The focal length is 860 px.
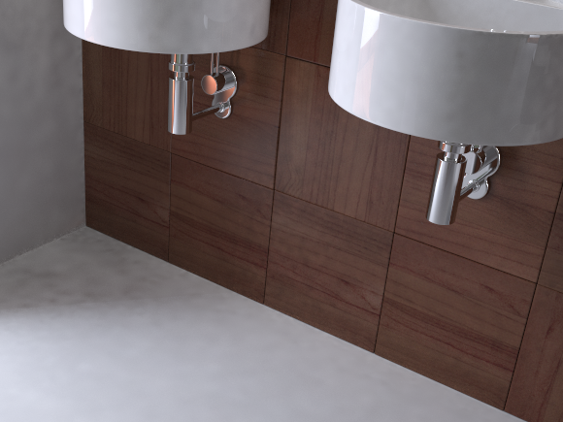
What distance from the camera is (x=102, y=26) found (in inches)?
62.5

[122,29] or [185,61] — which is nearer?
[122,29]

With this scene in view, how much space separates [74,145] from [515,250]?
1212 millimetres

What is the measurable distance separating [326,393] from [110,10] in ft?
2.98

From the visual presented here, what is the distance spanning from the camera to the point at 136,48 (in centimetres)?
158

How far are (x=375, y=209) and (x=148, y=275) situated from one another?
68cm

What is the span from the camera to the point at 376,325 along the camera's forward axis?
197 cm

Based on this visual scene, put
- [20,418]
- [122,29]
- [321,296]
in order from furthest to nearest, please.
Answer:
[321,296], [20,418], [122,29]

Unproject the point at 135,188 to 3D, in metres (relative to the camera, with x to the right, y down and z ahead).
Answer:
(-0.39, -0.06, 2.28)

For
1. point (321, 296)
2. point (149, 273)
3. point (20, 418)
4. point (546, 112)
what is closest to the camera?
point (546, 112)

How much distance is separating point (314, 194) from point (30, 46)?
0.79 m

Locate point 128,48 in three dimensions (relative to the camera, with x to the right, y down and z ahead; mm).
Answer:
(-282, -300, 1586)

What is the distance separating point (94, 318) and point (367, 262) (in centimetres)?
66

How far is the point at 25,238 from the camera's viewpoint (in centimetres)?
227

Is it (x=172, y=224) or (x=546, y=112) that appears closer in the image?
(x=546, y=112)

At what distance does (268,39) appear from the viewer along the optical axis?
1892 millimetres

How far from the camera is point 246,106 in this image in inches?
78.0

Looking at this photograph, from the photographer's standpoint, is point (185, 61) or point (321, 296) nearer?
point (185, 61)

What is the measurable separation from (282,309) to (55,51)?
0.86 metres

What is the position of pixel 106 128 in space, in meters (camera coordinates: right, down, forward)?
(-0.46, -0.22, 2.27)

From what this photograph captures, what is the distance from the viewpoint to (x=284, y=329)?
206 centimetres

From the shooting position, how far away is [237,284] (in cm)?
218

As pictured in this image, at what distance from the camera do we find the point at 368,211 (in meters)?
1.88
